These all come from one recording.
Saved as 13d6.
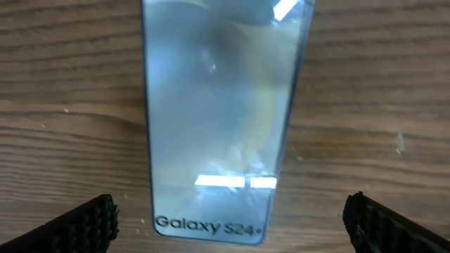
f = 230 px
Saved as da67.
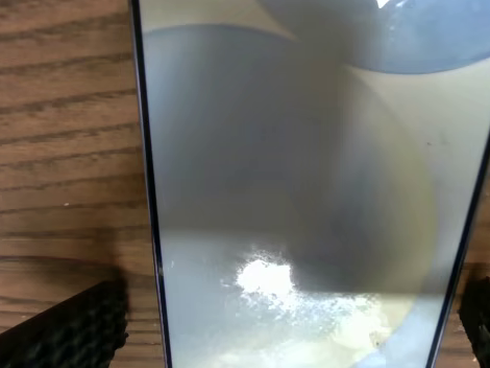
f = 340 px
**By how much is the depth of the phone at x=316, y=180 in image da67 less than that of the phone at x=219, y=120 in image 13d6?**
4.2 centimetres.

